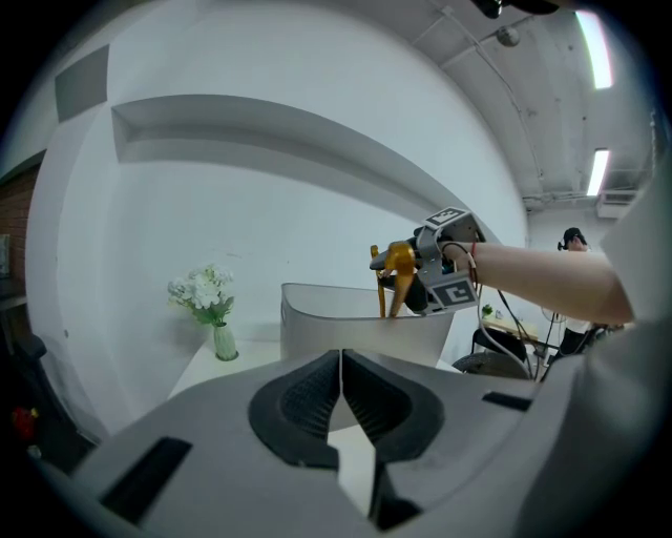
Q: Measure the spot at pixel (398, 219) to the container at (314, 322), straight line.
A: I get 0.682 metres.
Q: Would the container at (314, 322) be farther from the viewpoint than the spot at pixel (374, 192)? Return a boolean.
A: false
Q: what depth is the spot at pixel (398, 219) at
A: 0.705 metres from the camera.
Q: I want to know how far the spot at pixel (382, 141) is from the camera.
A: That's 0.450 metres.
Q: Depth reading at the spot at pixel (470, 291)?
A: The spot at pixel (470, 291) sits about 0.156 metres away.
